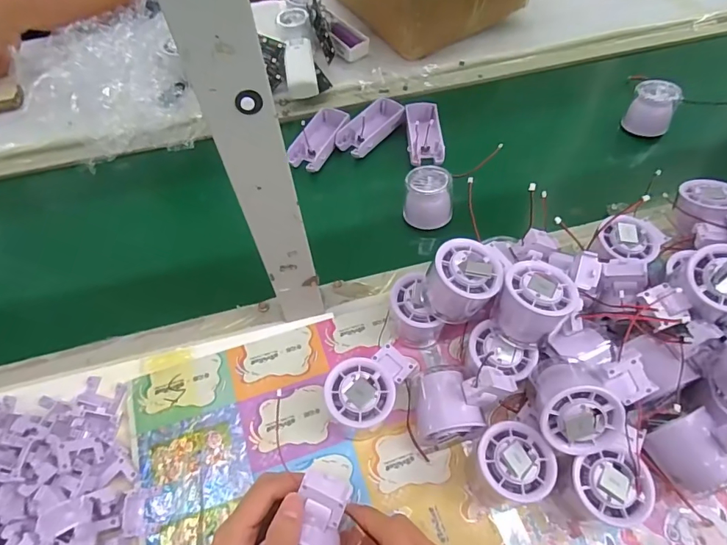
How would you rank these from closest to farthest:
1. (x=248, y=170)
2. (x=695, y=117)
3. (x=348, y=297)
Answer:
(x=248, y=170) < (x=348, y=297) < (x=695, y=117)

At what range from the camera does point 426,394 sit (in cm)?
38.7

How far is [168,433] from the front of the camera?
0.41 m

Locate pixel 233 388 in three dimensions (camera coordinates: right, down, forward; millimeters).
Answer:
(-123, 110, 426)

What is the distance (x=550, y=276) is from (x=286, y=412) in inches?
10.38

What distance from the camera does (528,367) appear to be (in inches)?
15.24

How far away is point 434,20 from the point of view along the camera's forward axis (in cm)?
68.2

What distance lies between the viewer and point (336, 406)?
375 mm

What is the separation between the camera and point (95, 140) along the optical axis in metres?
0.62

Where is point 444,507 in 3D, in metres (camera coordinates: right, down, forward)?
(0.068, 0.197, 0.378)

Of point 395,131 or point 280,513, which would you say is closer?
point 280,513

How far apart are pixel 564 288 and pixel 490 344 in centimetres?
7.8

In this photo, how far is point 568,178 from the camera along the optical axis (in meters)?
1.24

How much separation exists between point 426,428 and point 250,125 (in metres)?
0.27

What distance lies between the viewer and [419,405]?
0.39m

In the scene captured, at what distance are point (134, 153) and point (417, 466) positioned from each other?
0.56 metres

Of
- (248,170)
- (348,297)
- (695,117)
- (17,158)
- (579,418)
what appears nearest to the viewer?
(248,170)

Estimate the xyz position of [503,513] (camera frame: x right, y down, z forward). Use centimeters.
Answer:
(11.6, 19.9, 37.3)

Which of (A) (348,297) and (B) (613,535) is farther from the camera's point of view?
(A) (348,297)

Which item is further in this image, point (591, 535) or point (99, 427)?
point (99, 427)

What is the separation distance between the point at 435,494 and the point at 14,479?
0.34 m

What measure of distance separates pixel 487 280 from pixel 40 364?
442mm

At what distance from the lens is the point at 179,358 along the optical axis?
0.44 m
